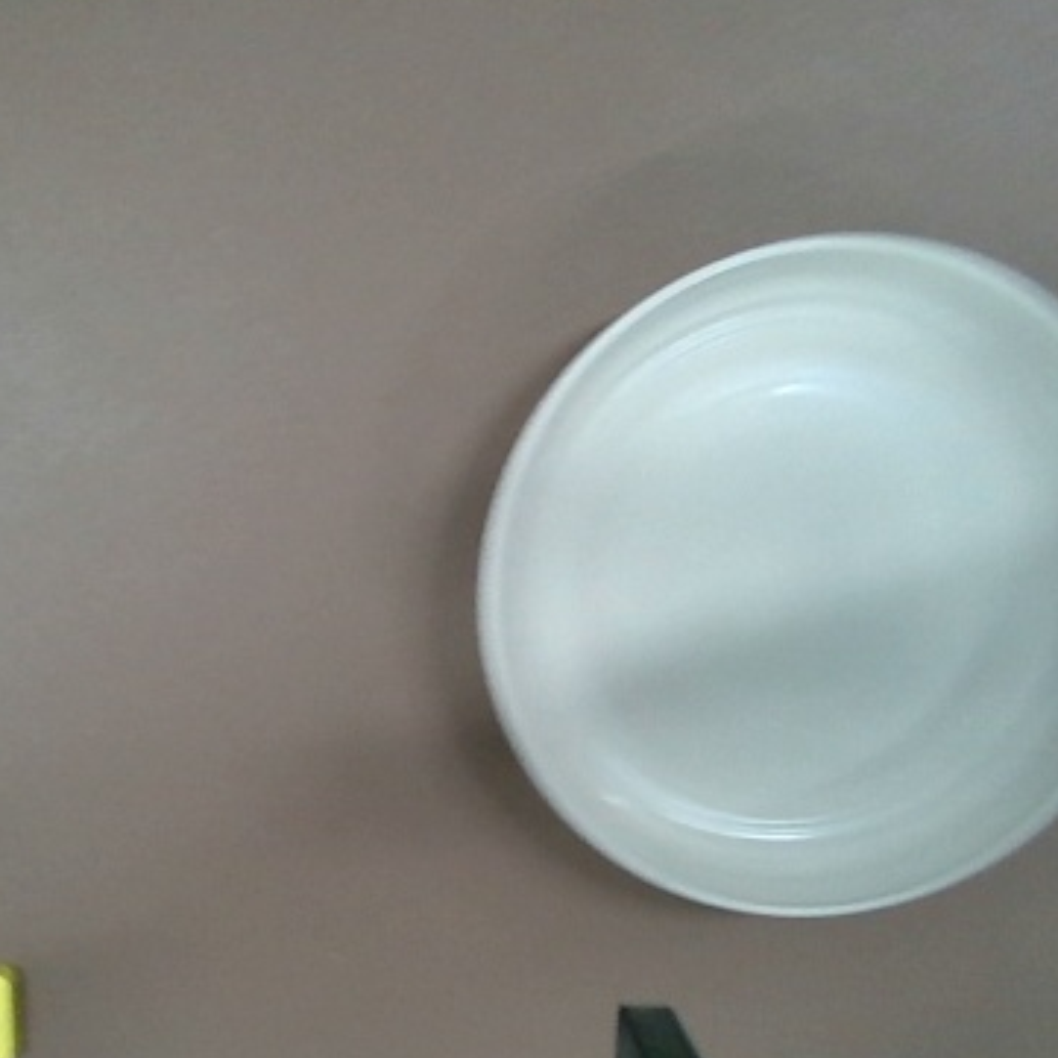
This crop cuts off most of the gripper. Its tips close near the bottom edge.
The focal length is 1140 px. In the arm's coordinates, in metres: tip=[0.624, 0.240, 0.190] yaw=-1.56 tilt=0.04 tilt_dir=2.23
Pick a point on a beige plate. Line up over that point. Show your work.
Beige plate: pixel (830, 570)
Where the gripper would land: (348, 718)
Offset right in the picture ≈ 0.147 m
Offset up in the picture ≈ 0.046 m
Picture right, in the arm's axes = (cos(yaw), sin(yaw)) = (cos(-1.56), sin(-1.56)) = (0.011, -1.000)
Picture up, in the arm's axes = (-sin(yaw), cos(yaw)) = (1.000, 0.011)
Move = offset right × picture right + offset up × picture up = 0.147 × (0.011, -1.000) + 0.046 × (1.000, 0.011) = (0.048, -0.146) m
New position = tip + move = (0.624, 0.240) + (0.048, -0.146) = (0.672, 0.094) m
Length of the move = √(0.048² + (-0.146)²) = 0.154 m
Lined up before the move (within 0.02 m)? 0.154 ≥ 0.02, so no
